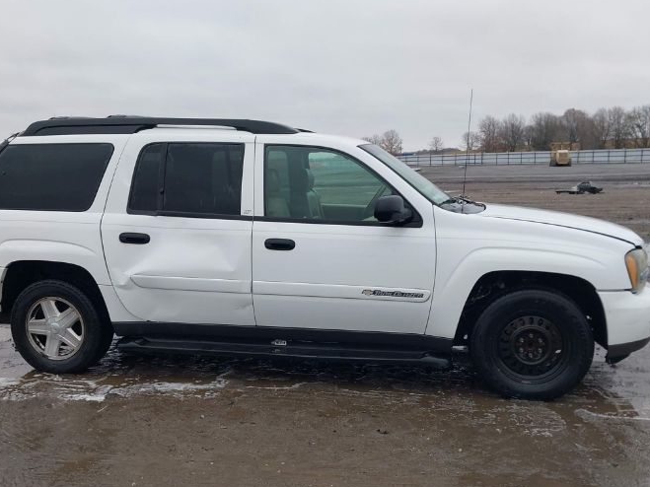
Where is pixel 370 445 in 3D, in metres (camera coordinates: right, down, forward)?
(0.28, 1.26, 4.10)

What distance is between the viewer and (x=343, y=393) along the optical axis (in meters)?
4.96

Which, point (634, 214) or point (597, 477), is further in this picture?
point (634, 214)

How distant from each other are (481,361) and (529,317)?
18.2 inches

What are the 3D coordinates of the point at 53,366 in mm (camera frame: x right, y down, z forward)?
(-2243, 1015, 5346)

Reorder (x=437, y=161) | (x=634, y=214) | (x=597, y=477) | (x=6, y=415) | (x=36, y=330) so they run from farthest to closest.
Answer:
(x=437, y=161)
(x=634, y=214)
(x=36, y=330)
(x=6, y=415)
(x=597, y=477)

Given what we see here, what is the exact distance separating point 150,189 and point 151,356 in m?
1.67

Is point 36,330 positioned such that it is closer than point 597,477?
No

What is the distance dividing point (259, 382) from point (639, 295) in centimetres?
288

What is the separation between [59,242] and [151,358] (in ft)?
4.55

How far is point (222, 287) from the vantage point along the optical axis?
4967 mm

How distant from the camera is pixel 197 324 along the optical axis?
5111 mm

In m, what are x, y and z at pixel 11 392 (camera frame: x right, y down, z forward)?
(-2.42, 1.15, 4.97)

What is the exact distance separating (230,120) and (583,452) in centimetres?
344

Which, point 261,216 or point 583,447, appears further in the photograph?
point 261,216

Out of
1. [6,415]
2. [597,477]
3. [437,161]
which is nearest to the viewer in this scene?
[597,477]

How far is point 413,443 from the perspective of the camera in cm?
413

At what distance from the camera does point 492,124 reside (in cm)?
1058

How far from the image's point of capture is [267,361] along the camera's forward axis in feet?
18.9

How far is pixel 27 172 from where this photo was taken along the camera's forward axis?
17.7 feet

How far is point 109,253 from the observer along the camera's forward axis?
510 centimetres

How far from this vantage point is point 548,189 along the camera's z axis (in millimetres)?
24568

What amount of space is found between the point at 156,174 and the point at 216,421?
6.52 ft
